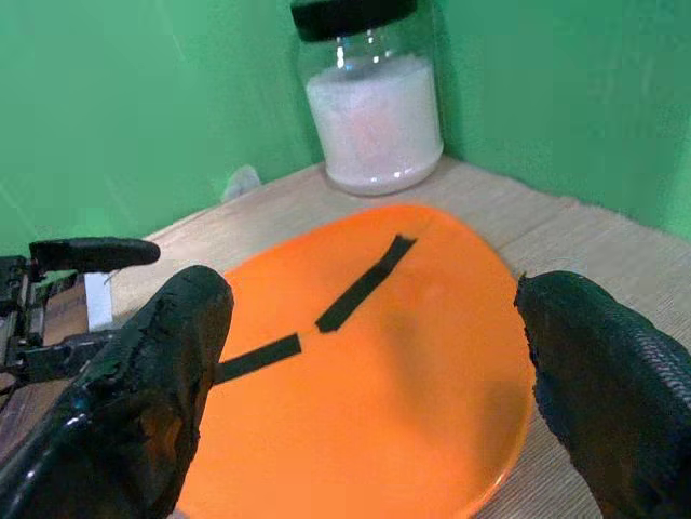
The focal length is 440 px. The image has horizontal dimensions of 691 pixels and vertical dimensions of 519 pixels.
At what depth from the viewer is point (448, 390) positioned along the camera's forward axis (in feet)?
0.699

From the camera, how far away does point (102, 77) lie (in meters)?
0.373

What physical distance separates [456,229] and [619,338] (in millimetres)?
242

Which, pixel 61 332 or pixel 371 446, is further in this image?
pixel 61 332

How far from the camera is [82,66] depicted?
0.366m

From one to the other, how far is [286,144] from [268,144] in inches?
0.74

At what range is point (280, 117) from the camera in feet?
1.428

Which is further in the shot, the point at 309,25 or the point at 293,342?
the point at 309,25

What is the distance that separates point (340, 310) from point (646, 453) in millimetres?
224

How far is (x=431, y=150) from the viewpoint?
1.253ft

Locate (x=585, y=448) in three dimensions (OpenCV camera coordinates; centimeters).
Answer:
(4.1, 3.3, 7.5)

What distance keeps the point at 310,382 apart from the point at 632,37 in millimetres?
256

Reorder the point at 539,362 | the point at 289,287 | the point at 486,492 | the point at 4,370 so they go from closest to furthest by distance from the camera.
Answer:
the point at 539,362, the point at 486,492, the point at 4,370, the point at 289,287

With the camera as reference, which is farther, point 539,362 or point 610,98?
point 610,98

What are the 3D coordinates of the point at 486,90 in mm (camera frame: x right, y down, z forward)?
(113, -132, 351)

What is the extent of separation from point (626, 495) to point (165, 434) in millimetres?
69

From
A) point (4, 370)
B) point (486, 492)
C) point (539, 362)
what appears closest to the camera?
point (539, 362)

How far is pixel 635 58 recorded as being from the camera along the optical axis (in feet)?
0.783

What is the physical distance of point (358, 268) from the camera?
30.9cm

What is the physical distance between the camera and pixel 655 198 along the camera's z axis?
10.36 inches

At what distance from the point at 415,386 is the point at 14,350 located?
23.0 centimetres

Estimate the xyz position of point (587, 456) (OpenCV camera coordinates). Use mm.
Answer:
(41, 35, 75)

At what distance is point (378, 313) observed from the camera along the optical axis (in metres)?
0.271
